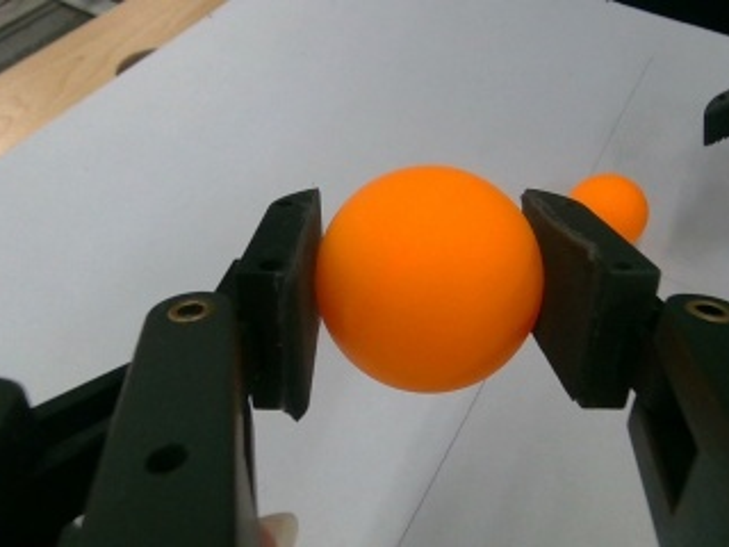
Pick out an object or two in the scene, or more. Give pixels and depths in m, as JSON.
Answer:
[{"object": "ball", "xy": [429, 276], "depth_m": 0.079}]

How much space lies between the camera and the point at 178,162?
291 millimetres

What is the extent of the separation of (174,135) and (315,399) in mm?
189

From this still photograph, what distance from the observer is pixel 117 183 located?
28.1cm

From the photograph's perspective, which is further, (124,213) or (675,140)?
(675,140)

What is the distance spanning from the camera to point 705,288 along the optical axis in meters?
0.246

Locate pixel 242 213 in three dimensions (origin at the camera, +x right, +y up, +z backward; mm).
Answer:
(-65, 33, -271)

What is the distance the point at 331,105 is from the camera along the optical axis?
0.321 metres

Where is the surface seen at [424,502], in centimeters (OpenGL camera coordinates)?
(2.4, -9.0, -19.2)

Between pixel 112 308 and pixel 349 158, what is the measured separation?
0.150 m

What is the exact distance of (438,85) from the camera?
335mm

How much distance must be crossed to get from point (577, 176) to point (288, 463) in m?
0.225

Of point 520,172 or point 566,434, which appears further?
point 520,172

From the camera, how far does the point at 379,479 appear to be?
0.196m

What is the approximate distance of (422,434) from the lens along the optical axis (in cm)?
20.6

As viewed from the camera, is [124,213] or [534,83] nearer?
[124,213]

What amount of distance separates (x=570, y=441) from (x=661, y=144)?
8.27 inches

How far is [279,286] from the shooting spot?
76 millimetres
